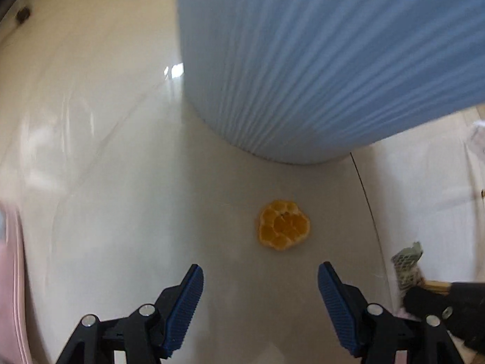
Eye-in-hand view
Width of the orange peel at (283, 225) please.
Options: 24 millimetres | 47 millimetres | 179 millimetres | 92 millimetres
47 millimetres
